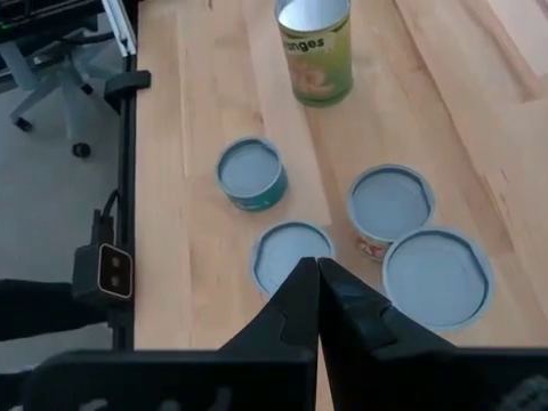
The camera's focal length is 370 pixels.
In camera coordinates, the spot at pixel <297, 273> has a depth of 9.2cm.
The segment joining the spot at pixel <96, 88> and the spot at pixel <122, 282> has a length of 167.7cm.
Relative to the spot at pixel <332, 183>, the spot at pixel <96, 88> is further back by 138.0cm.
As the crow flies, the spot at pixel <451, 336> to the spot at pixel <394, 179> is 12.8cm.
The camera sees the spot at pixel <397, 256> at a depth of 23.6cm.
From the viewpoint of this photo, the spot at pixel <394, 179> is 28.6cm away.
